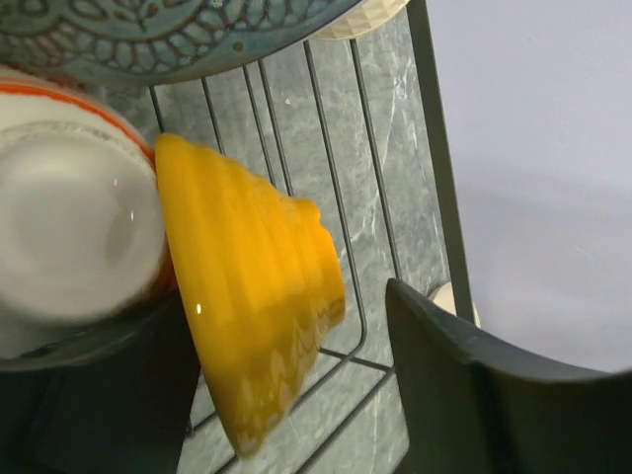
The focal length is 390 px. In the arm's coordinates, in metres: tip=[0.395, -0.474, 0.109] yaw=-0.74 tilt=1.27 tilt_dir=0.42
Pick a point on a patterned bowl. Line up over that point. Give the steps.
Patterned bowl: pixel (89, 41)
Where the gripper would land: (299, 285)
Offset right in the image ≈ -0.083 m
Offset up in the image ≈ 0.054 m
Image right, in the arm's axes = (cos(yaw), sin(yaw)) = (cos(-0.74), sin(-0.74)) = (0.738, -0.674)
Image up, in the arm's axes = (-sin(yaw), cos(yaw)) = (0.674, 0.738)
Move = offset right · image right + offset up · image up = -0.083 · (0.738, -0.674) + 0.054 · (0.674, 0.738) = (-0.025, 0.096) m
Target = tip + move = (0.395, -0.474) + (-0.025, 0.096) = (0.370, -0.378) m
Distance to move = √((-0.025)² + 0.096²) = 0.099 m
Lined up before moving (within 0.02 m)? 0.099 ≥ 0.02, so no
